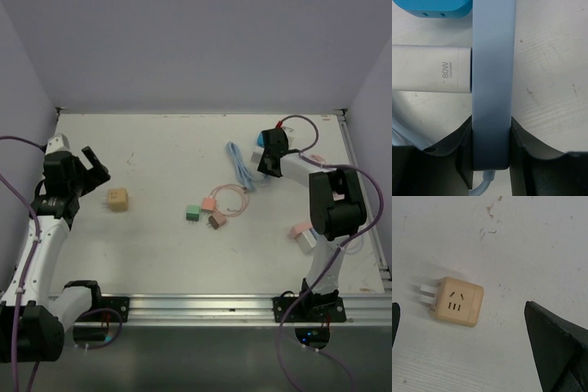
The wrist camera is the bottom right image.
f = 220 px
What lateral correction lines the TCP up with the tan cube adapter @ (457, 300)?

left by 1.3 centimeters

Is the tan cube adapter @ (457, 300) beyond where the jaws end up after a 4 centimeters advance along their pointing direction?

yep

